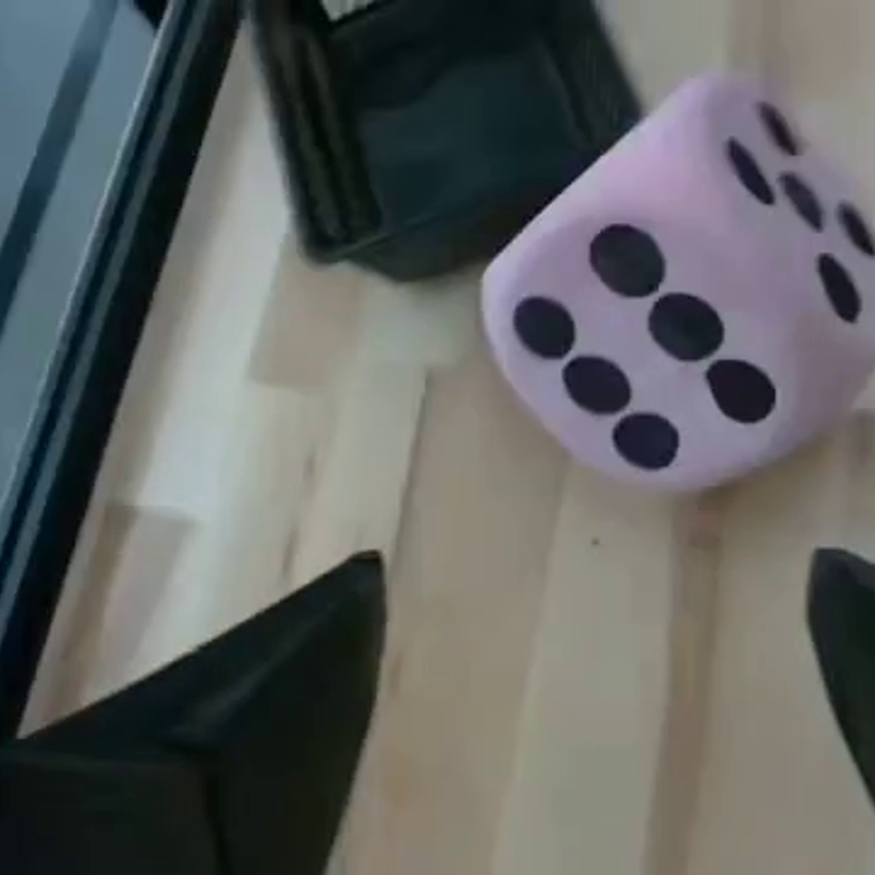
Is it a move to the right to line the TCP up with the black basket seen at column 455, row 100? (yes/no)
no
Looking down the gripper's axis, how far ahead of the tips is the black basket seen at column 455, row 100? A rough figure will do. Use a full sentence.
Measured along the approach axis, the fingertips are short of the black basket seen at column 455, row 100 by 24 cm.
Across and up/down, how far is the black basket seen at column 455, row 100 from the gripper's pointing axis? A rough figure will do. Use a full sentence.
To line the gripper up with the black basket seen at column 455, row 100 in its own frame, it should move 4 cm left and 8 cm up.
